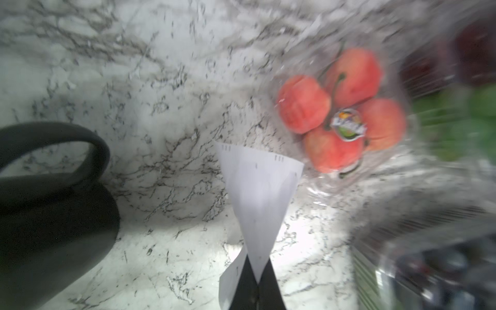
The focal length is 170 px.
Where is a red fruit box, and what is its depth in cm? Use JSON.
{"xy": [338, 99], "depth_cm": 12.5}
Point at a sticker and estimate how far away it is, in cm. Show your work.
Pixel: (347, 123)
Opposite edges: (335, 132), (361, 118)
Size in the image = sqrt((361 - 335)^2 + (132 - 118)^2) = 30 px
Actual size ≈ 2.0 cm
Distance = focal length * actual size / size in the image = 170 * 2.0 / 30 = 11.3 cm
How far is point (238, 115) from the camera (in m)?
0.154
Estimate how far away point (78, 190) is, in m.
0.122
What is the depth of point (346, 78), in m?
0.124
